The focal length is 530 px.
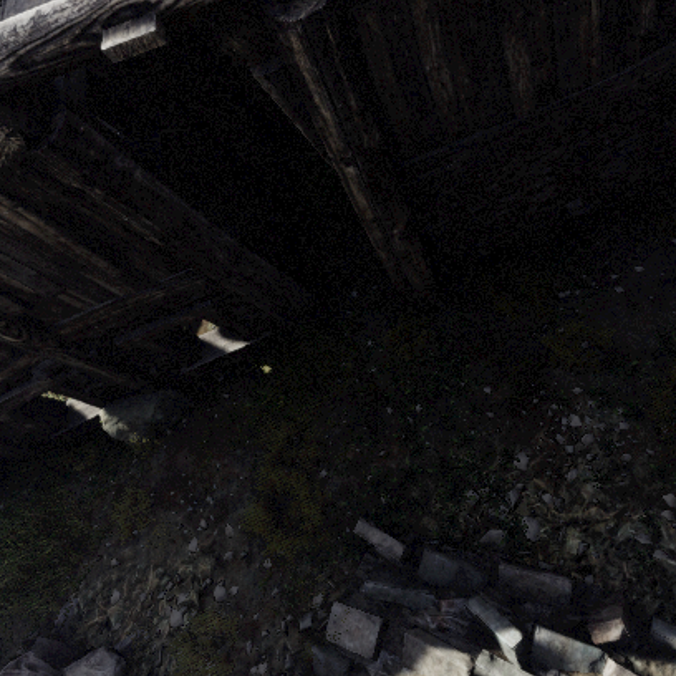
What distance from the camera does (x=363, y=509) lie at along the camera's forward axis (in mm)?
6501

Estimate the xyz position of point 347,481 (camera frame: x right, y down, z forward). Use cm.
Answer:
(17, 173, 676)

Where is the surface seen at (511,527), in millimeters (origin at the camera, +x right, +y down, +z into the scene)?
(1898, 2012, 5722)

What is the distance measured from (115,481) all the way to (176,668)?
107 inches

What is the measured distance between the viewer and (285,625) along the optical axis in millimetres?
6300

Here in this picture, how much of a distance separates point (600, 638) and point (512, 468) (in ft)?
5.72

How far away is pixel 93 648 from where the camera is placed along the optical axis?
7.09 metres

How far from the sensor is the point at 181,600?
6935mm

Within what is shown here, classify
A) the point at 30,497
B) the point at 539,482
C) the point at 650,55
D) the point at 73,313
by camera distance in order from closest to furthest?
the point at 650,55
the point at 539,482
the point at 73,313
the point at 30,497

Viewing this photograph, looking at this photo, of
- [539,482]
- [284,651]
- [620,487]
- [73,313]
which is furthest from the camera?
[73,313]

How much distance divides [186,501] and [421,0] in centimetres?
655

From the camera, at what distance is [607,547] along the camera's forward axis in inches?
209

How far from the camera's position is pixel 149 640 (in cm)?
687

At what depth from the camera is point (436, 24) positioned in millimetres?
4251

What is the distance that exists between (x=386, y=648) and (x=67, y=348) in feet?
16.6

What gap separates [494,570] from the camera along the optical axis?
559 cm

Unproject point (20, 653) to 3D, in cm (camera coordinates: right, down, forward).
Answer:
(-395, 396, 770)

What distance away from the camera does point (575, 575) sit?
5321 millimetres

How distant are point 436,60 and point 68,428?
7.46 meters

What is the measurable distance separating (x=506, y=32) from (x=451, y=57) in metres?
0.52

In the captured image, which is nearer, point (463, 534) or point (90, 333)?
point (463, 534)

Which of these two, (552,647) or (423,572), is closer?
(552,647)

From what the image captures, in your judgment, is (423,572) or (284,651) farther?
(284,651)
